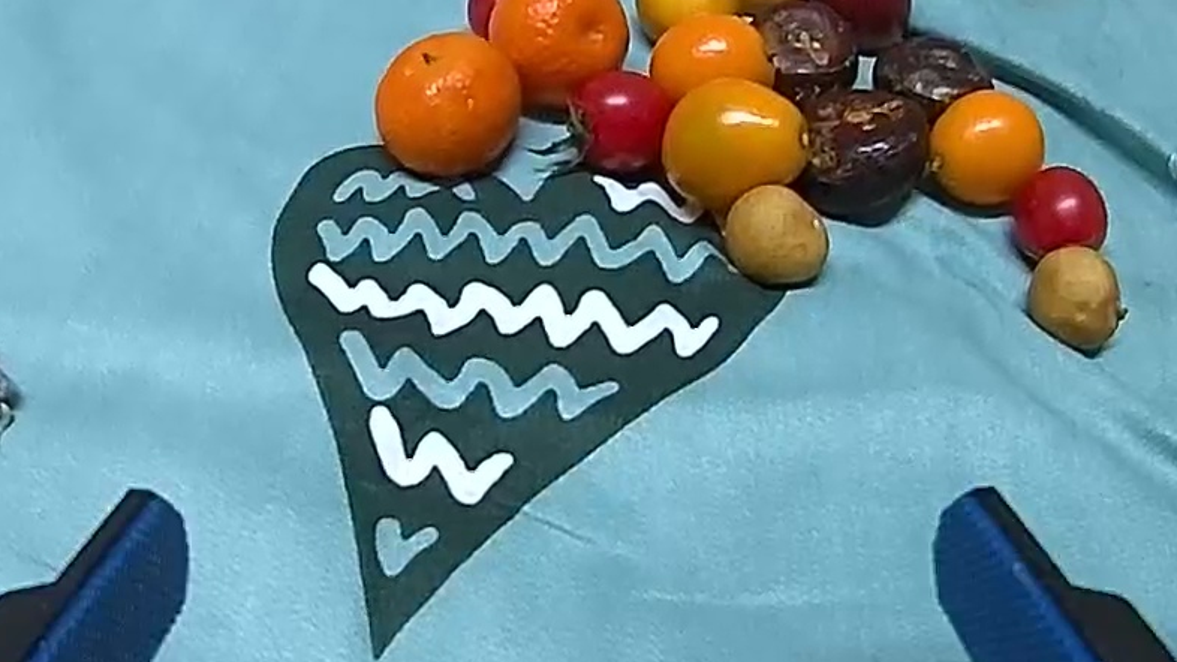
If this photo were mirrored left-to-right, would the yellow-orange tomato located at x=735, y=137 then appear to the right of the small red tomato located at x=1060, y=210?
Yes

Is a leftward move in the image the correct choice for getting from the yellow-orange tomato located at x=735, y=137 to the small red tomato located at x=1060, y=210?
No

